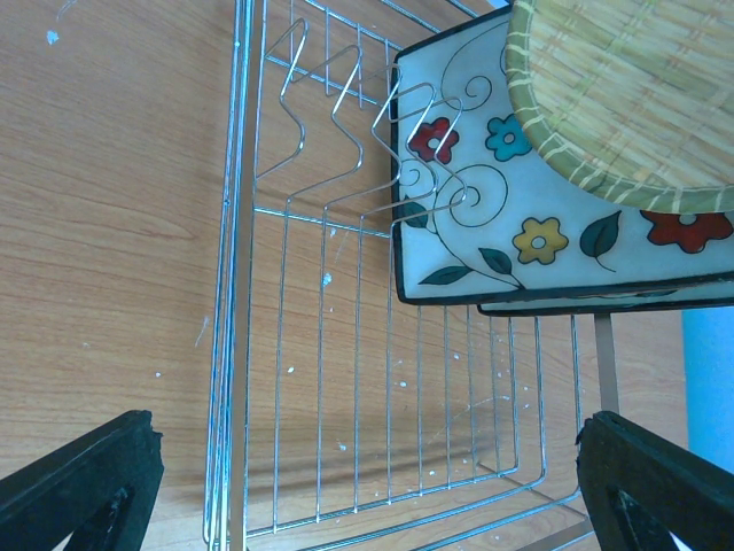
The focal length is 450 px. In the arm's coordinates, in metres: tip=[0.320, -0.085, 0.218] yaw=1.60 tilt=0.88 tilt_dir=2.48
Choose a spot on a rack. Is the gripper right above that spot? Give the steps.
Rack: at (371, 416)
Spot straight below the gripper: (151, 396)
Error right in the image ≈ 0.158 m
Error up in the image ≈ -0.020 m
Image right, in the arm's axes = (cos(yaw), sin(yaw)) = (cos(1.60), sin(1.60)) = (-0.029, 1.000)
Image up, in the arm's axes = (-sin(yaw), cos(yaw)) = (-1.000, -0.029)
Move = error right · image right + error up · image up = 0.158 · (-0.029, 1.000) + (-0.020) · (-1.000, -0.029) = (0.015, 0.159) m
Target = tip + move = (0.320, -0.085) + (0.015, 0.159) = (0.335, 0.074) m
Length of the move = √(0.015² + 0.159²) = 0.160 m
Lined up (within 0.02 m)? 0.160 ≥ 0.02, so no
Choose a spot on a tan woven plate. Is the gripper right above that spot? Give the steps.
Tan woven plate: at (623, 83)
Spot straight below the gripper: (151, 396)
Error right in the image ≈ 0.165 m
Error up in the image ≈ 0.157 m
Image right, in the arm's axes = (cos(yaw), sin(yaw)) = (cos(1.60), sin(1.60)) = (-0.029, 1.000)
Image up, in the arm's axes = (-sin(yaw), cos(yaw)) = (-1.000, -0.029)
Move = error right · image right + error up · image up = 0.165 · (-0.029, 1.000) + 0.157 · (-1.000, -0.029) = (-0.162, 0.160) m
Target = tip + move = (0.320, -0.085) + (-0.162, 0.160) = (0.158, 0.075) m
Length of the move = √((-0.162)² + 0.160²) = 0.228 m
Lined up (within 0.02 m)? 0.228 ≥ 0.02, so no
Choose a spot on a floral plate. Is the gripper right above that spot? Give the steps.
Floral plate: at (496, 232)
Spot straight below the gripper: (151, 396)
Error right in the image ≈ 0.190 m
Error up in the image ≈ 0.108 m
Image right, in the arm's axes = (cos(yaw), sin(yaw)) = (cos(1.60), sin(1.60)) = (-0.029, 1.000)
Image up, in the arm's axes = (-sin(yaw), cos(yaw)) = (-1.000, -0.029)
Move = error right · image right + error up · image up = 0.190 · (-0.029, 1.000) + 0.108 · (-1.000, -0.029) = (-0.114, 0.187) m
Target = tip + move = (0.320, -0.085) + (-0.114, 0.187) = (0.206, 0.102) m
Length of the move = √((-0.114)² + 0.187²) = 0.219 m
Lined up (within 0.02 m)? 0.219 ≥ 0.02, so no
